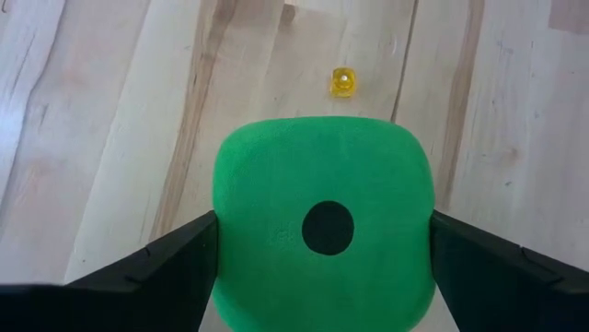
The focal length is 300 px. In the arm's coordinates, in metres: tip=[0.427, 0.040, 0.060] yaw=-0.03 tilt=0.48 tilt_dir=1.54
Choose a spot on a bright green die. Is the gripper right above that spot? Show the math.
Bright green die: at (322, 230)
Going straight down, the gripper lands at: (324, 220)
Error right in the picture ≈ -0.002 m
Error up in the picture ≈ -0.003 m
Picture right, in the arm's axes = (cos(yaw), sin(yaw)) = (cos(-0.03), sin(-0.03)) = (1.000, -0.030)
Picture up, in the arm's axes = (-sin(yaw), cos(yaw)) = (0.030, 1.000)
Move = error right · picture right + error up · picture up = -0.002 · (1.000, -0.030) + (-0.003) · (0.030, 1.000) = (-0.002, -0.003) m
Target = tip + move = (0.427, 0.040) + (-0.002, -0.003) = (0.425, 0.037) m
Length of the move = √((-0.002)² + (-0.003)²) = 0.004 m
Lined up (within 0.02 m)? 0.004 < 0.02, so yes
